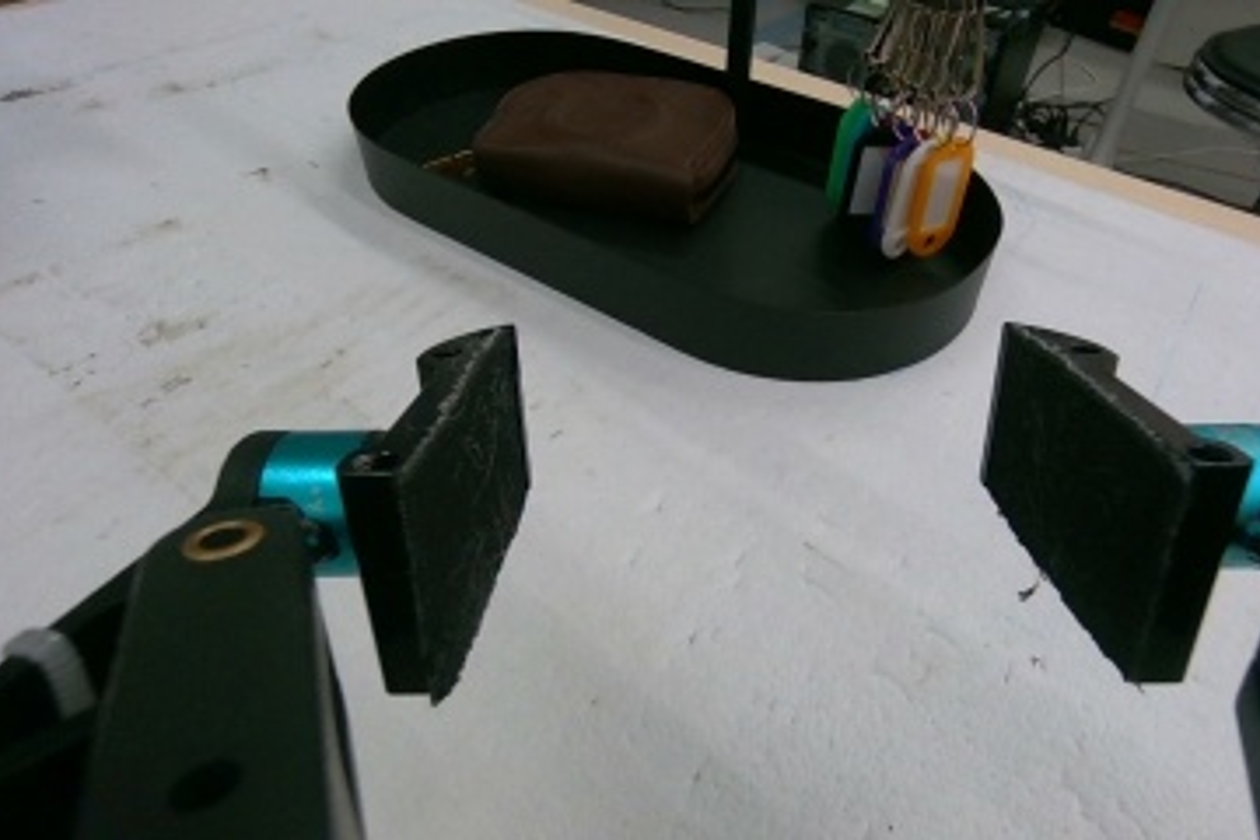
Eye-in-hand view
The brown leather pouch is roughly one hundred eight millimetres across.
Measured in 3D, the distance from the shared oval black metal tray at (806, 288) to the brown leather pouch at (600, 141) is one hundred eight millimetres.
